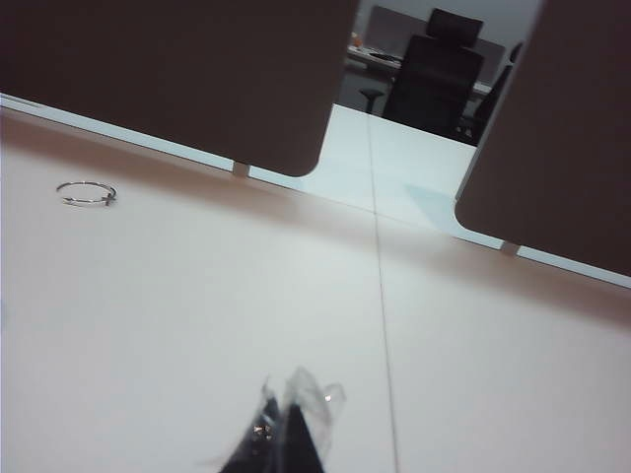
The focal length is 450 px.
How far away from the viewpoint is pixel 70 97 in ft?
1.920

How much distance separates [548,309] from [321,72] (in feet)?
1.300

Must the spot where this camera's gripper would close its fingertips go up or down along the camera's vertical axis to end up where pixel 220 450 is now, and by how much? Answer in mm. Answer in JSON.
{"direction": "down", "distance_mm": 87}

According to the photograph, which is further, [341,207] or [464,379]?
[341,207]

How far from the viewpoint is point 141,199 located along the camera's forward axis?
1.661 ft

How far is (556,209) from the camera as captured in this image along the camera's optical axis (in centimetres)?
61.0

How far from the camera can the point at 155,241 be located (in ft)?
1.437

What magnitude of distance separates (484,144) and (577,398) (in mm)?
320

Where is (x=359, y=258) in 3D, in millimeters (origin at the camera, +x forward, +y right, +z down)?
(518, 41, 24)

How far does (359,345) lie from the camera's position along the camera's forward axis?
0.382 meters

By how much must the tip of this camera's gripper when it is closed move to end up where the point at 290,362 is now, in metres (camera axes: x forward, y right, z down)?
(0.247, -0.016, 0.057)

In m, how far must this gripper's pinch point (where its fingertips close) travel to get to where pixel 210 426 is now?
0.207

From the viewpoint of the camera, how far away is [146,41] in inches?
21.51

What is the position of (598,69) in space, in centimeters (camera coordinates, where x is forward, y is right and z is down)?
(52.8, 32.4, -19.8)

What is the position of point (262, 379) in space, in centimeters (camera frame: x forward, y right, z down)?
(32.0, -4.4, 10.2)

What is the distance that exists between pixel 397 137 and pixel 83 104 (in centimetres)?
75.3

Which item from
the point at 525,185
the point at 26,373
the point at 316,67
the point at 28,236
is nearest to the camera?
the point at 26,373

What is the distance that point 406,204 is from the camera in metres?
0.721

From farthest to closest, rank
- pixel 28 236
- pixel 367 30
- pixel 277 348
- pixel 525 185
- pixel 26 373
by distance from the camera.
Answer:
pixel 367 30, pixel 525 185, pixel 28 236, pixel 277 348, pixel 26 373

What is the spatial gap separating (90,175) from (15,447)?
35.9 cm

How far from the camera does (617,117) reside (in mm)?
551

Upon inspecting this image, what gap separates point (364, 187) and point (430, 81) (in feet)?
7.694

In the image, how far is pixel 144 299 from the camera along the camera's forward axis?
1.186 feet

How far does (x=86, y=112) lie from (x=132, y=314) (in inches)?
14.84

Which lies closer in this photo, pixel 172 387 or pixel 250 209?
pixel 172 387

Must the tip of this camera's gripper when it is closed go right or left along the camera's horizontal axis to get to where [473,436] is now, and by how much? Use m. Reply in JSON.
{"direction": "right", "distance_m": 0.118}

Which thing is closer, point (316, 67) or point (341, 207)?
point (316, 67)
